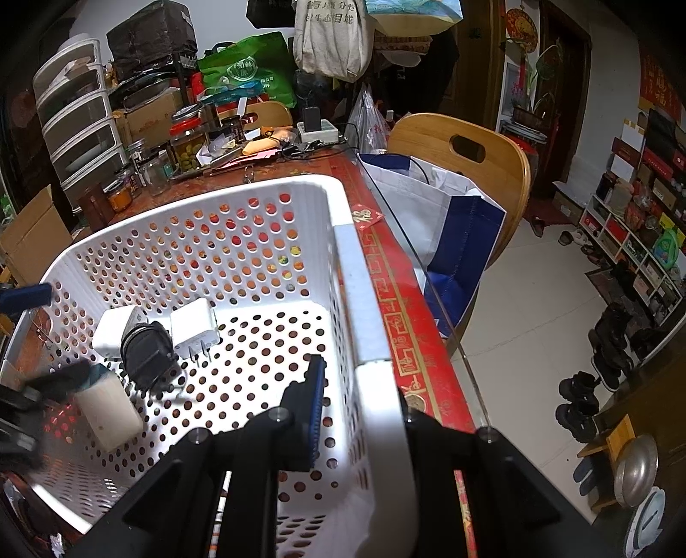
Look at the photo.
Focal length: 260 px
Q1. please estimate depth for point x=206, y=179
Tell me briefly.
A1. About 57.0 centimetres.

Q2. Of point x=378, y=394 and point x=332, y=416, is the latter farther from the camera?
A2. yes

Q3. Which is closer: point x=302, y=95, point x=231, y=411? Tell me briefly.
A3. Going with point x=231, y=411.

